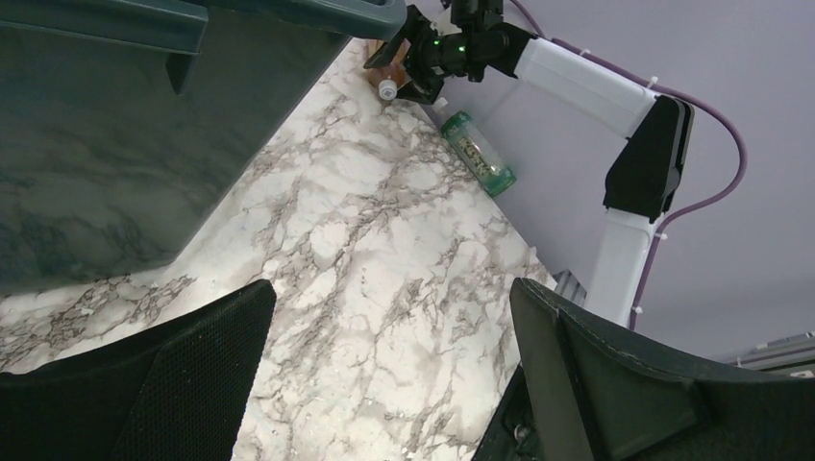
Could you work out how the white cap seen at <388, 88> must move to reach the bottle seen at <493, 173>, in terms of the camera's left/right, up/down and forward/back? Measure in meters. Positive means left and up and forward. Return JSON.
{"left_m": -0.197, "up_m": -0.137, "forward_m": 0.073}
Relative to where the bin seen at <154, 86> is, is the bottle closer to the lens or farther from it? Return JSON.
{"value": "farther"}
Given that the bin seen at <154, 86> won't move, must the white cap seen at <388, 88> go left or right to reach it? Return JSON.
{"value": "left"}
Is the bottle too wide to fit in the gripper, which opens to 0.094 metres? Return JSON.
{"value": false}
